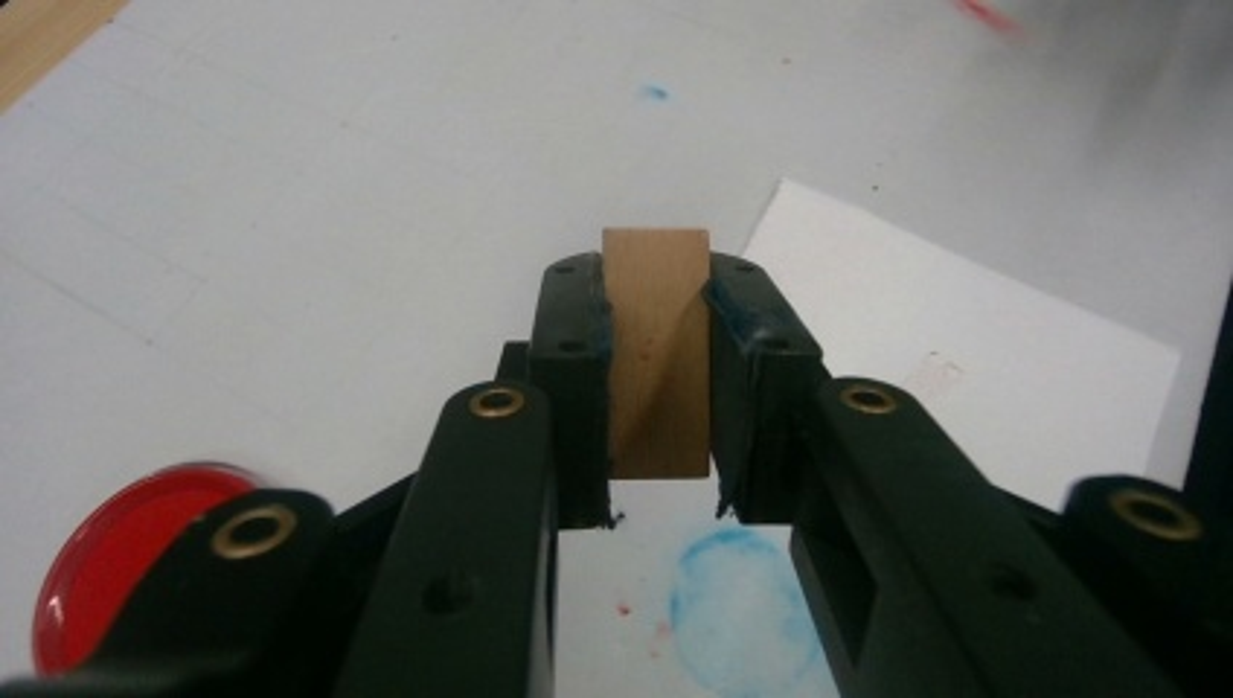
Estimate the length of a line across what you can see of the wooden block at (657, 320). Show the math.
Physical size ~ 4.0 cm
Endpoints: (657, 228), (657, 478)
Apparent size = 478 - 228 = 250 px
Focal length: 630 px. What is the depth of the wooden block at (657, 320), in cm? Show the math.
Distance from the camera = focal length * physical size / apparent size = 630 * 4.0 / 250 = 10.1 cm
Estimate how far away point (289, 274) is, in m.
0.250
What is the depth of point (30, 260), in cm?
26.0
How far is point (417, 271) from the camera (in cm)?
24.7
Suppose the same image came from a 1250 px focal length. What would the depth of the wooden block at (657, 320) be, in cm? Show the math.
Distance from the camera = focal length * physical size / apparent size = 1250 * 4.0 / 250 = 20.0 cm
